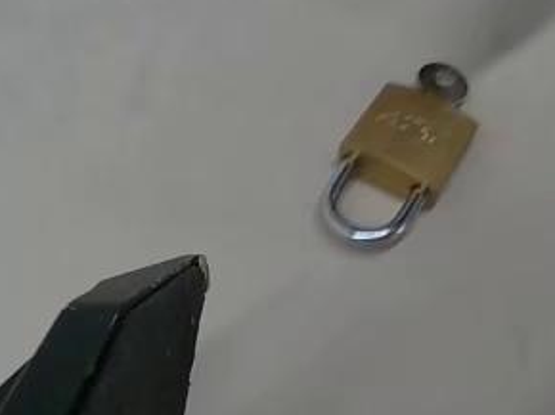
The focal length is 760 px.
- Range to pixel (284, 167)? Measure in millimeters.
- 176mm.
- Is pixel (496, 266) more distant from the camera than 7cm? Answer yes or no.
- Yes.
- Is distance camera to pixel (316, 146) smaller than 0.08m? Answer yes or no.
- No.
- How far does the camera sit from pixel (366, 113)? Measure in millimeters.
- 171mm.
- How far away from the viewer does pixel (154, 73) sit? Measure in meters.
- 0.189m.
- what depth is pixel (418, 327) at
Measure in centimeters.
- 15.1cm.
